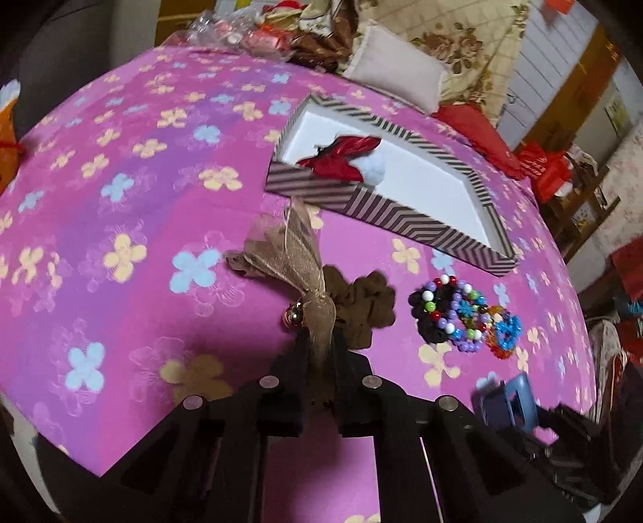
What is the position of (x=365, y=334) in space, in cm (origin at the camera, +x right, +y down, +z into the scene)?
(2.8, 4.1, 15.4)

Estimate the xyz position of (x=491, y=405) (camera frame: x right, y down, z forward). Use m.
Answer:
(0.149, 0.118, 0.155)

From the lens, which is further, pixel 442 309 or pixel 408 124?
pixel 408 124

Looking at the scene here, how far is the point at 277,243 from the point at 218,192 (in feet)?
0.32

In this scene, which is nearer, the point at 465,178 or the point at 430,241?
the point at 430,241

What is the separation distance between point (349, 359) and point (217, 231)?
0.14 metres

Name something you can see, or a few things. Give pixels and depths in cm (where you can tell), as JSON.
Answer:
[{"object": "striped box", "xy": [402, 217], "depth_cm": 22.5}, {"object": "brown scrunchie", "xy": [362, 306], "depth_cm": 16.1}, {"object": "tan ribbon bow", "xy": [291, 250], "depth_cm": 14.7}, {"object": "red bow", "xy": [342, 159]}, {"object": "white pom-pom", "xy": [374, 171], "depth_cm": 25.3}, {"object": "pink flowered table cloth", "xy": [121, 201], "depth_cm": 16.3}]

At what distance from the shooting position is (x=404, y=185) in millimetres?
306

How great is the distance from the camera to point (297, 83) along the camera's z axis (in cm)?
42.9

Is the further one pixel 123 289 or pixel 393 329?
pixel 393 329

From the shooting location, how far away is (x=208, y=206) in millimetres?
191

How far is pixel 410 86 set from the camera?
705mm

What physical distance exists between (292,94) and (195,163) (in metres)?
0.29

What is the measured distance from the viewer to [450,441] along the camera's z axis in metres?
0.05

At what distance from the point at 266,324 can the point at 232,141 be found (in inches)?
8.51

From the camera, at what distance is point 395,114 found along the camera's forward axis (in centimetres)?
45.1

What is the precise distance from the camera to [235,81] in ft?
1.18

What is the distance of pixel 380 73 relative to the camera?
0.69 meters
